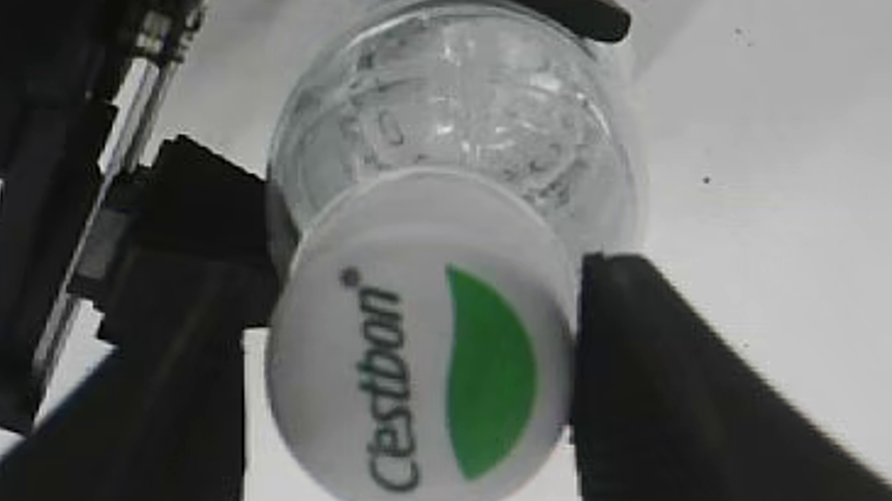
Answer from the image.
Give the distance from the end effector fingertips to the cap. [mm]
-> 8 mm
